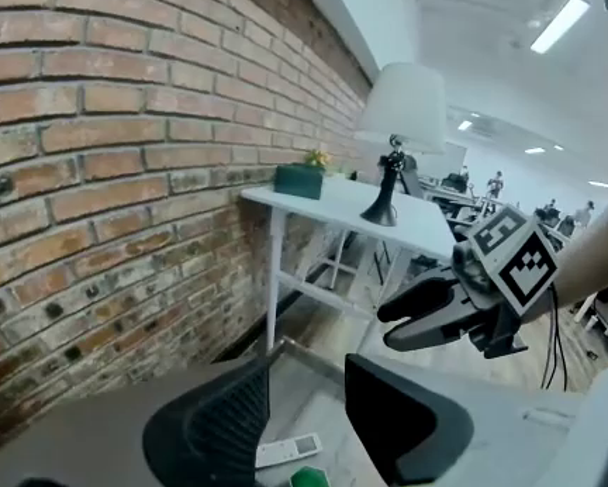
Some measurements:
Tell me if the point at (179, 73) is beyond 58 centimeters from the camera. Answer yes or no.
Answer: No.
How far away from the viewer does the point at (413, 232) sit?
Answer: About 49.1 centimeters.
I'd like the distance from the camera to the point at (327, 144).
Answer: About 104.8 centimeters.
camera to the point at (438, 328) longer than camera to the point at (337, 168)? Answer yes or no.
Answer: No.
How far from the camera would you say the point at (339, 275) is?
Answer: About 167.5 centimeters.
